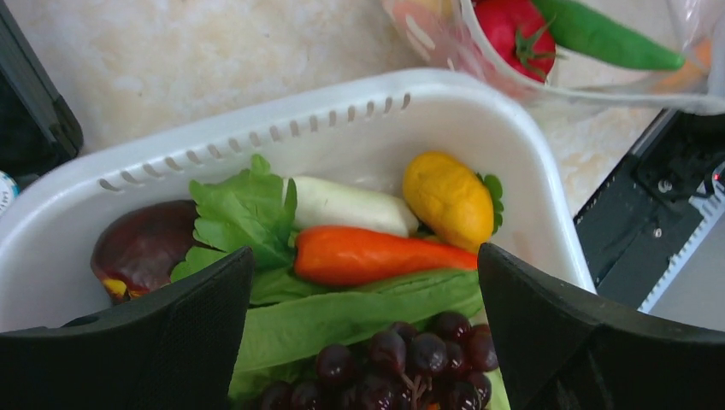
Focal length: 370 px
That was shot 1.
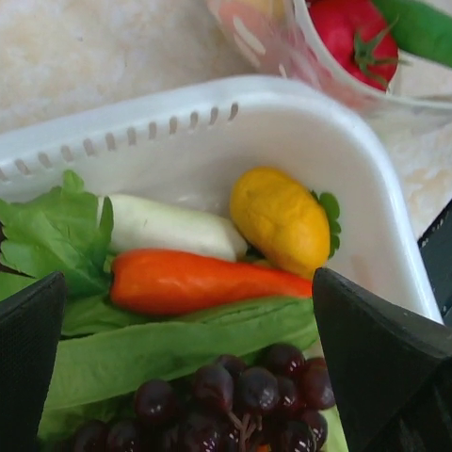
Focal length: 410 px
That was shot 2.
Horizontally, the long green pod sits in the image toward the right.
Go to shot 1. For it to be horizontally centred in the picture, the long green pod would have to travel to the left.
